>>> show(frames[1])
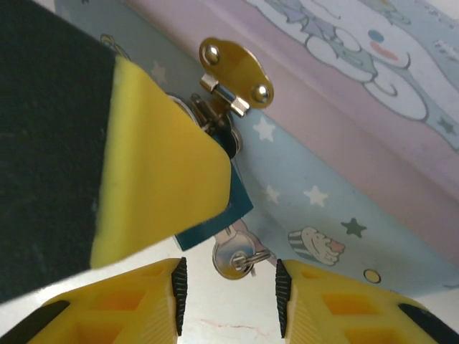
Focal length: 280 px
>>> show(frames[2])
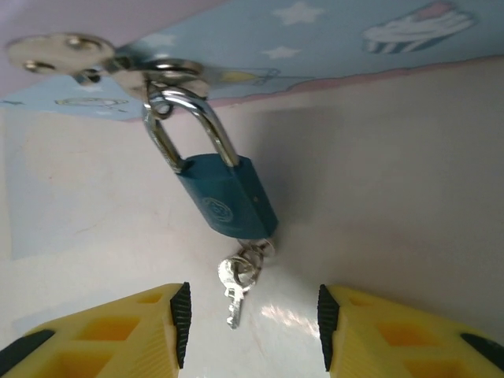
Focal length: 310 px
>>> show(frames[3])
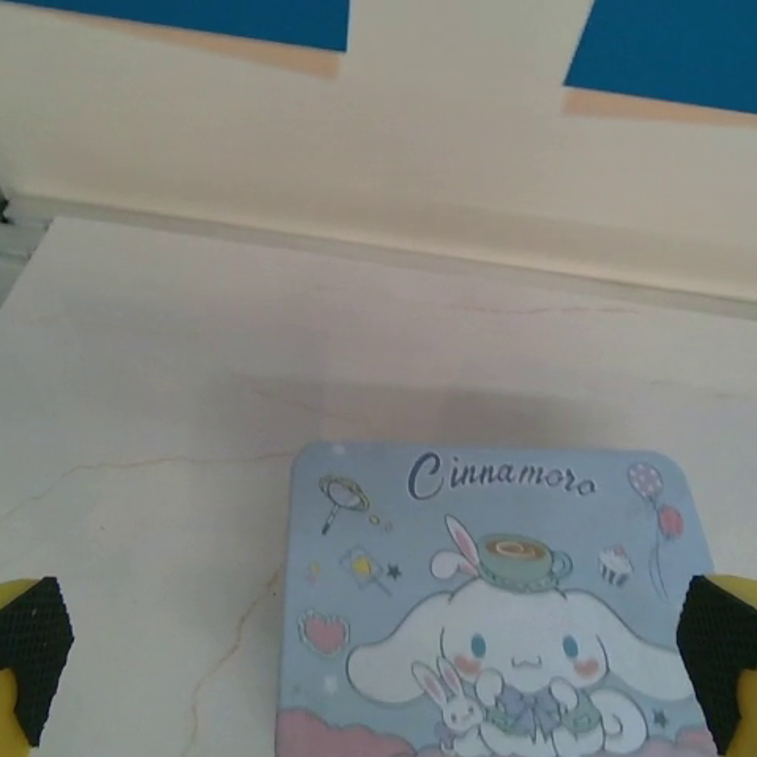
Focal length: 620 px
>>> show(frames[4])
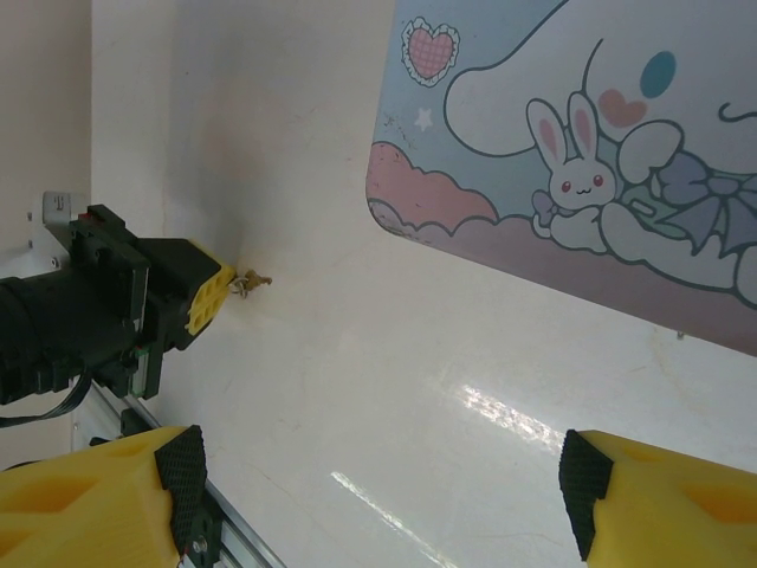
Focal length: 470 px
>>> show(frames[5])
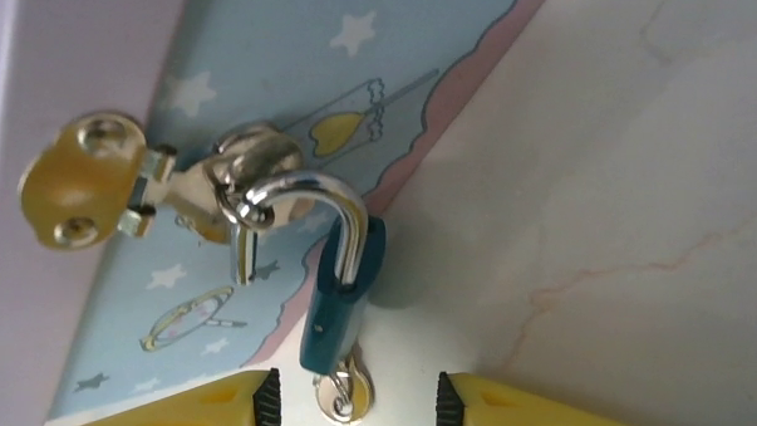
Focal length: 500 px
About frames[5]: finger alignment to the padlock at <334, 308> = 0.5 cm left, then 1.2 cm up
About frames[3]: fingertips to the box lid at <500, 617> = 15.5 cm
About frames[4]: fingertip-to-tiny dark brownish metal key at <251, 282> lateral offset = 9.0 cm left
